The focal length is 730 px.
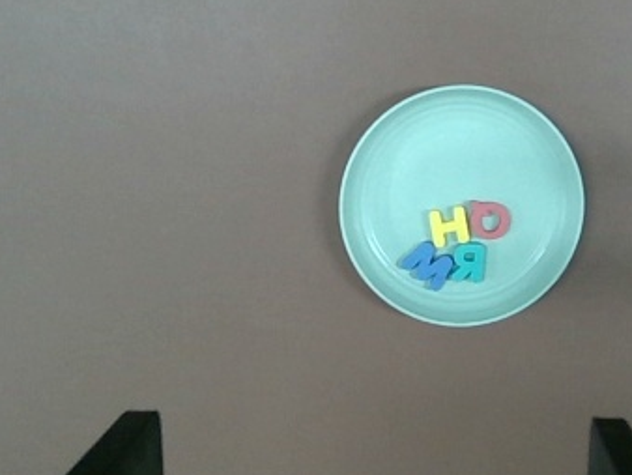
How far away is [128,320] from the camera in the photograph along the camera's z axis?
655 millimetres

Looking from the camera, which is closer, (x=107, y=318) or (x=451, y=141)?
(x=451, y=141)

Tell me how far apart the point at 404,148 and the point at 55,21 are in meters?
0.30

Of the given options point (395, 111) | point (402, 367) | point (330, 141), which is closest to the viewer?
point (395, 111)

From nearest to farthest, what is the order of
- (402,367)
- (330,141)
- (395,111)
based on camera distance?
(395,111)
(330,141)
(402,367)

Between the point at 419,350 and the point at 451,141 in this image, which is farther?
the point at 419,350

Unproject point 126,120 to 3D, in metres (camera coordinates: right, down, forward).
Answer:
(-0.153, -0.097, 0.614)

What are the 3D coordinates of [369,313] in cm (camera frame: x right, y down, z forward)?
(4.8, 6.5, 63.5)

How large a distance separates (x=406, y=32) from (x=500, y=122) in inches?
4.19

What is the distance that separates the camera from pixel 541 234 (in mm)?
597

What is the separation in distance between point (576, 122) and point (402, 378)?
26.9 cm

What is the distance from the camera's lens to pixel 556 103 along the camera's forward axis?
1.895 ft

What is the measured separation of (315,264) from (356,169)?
0.307 ft

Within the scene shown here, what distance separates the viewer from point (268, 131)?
60.5 centimetres

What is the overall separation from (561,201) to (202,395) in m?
0.35

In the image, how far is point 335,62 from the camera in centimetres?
58.7

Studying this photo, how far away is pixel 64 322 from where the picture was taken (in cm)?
66.0

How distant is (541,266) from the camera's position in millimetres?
595

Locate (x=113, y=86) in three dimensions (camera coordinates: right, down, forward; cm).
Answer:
(-16.2, -12.3, 60.9)

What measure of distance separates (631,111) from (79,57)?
455 millimetres

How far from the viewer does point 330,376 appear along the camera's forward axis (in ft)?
2.14

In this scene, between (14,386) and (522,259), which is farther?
(14,386)

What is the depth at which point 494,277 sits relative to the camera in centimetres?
60.9
